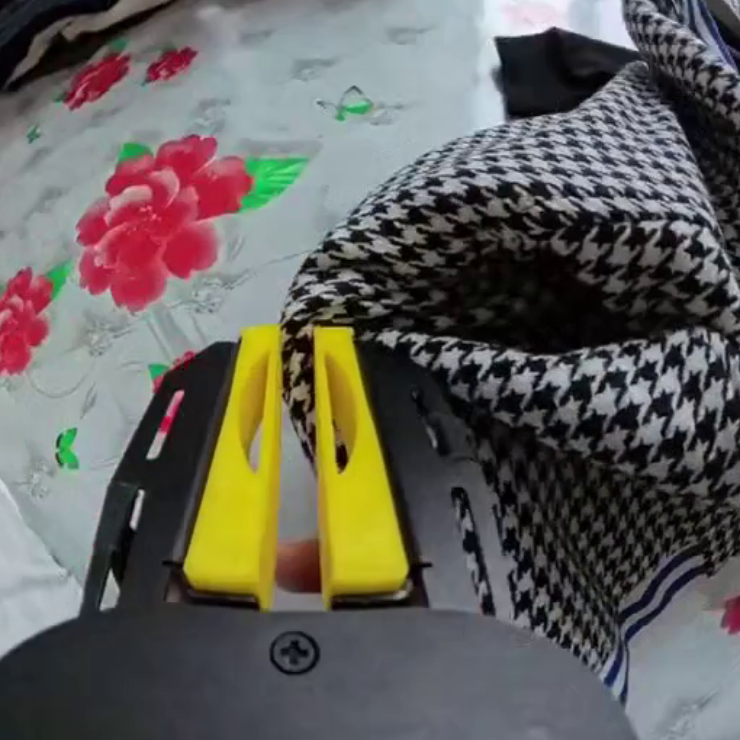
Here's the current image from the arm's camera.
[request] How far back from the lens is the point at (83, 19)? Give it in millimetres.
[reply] 387 mm.
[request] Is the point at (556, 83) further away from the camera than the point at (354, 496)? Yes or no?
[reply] Yes.
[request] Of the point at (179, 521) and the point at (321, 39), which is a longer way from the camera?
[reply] The point at (321, 39).
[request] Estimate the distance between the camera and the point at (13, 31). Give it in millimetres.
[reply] 344 mm.
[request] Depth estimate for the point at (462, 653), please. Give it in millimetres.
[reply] 49 mm.
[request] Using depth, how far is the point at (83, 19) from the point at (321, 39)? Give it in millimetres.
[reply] 443 mm.
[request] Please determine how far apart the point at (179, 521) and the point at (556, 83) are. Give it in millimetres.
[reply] 430 mm.
